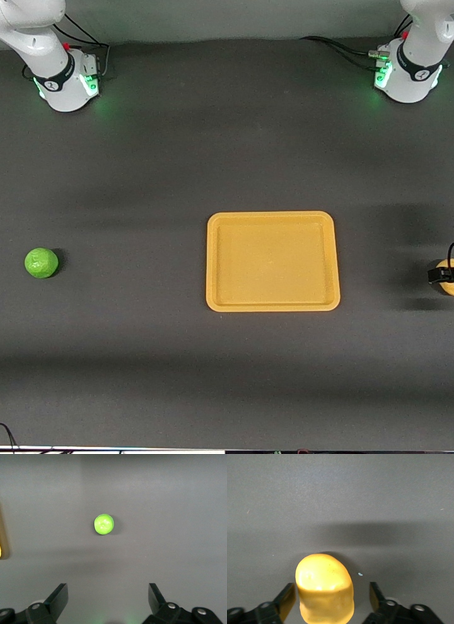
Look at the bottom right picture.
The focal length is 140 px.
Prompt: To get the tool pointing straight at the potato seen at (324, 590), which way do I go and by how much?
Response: left by 0.6 cm; up by 1.7 cm

